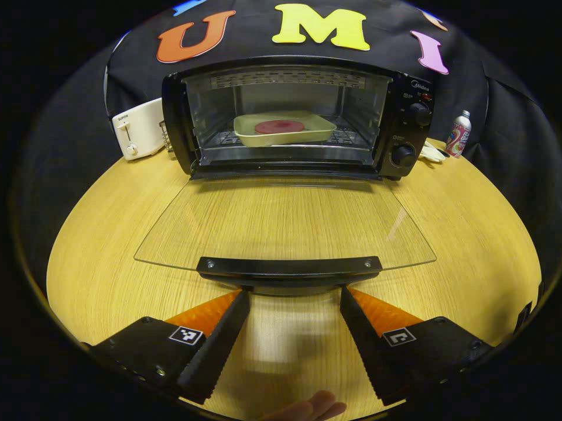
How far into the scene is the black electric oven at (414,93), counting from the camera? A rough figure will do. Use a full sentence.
The distance between the lens and the black electric oven at (414,93) is 5 inches.
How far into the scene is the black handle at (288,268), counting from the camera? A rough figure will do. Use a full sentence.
The black handle at (288,268) sits 5 inches from the camera.
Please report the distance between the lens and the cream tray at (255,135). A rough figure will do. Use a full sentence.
Seen from the camera, the cream tray at (255,135) lies at a depth of 9 inches.
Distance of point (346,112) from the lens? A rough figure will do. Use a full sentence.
Measured from the camera, point (346,112) is 13 inches away.
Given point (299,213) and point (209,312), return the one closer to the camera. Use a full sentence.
Of point (209,312) and point (299,213), the one nearer the lens is point (209,312).
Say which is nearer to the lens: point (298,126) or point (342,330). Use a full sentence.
Checking point (298,126) against point (342,330), the one with less depth is point (342,330).
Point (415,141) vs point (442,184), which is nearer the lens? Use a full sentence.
From the camera's viewpoint, the closer of point (415,141) and point (442,184) is point (415,141).
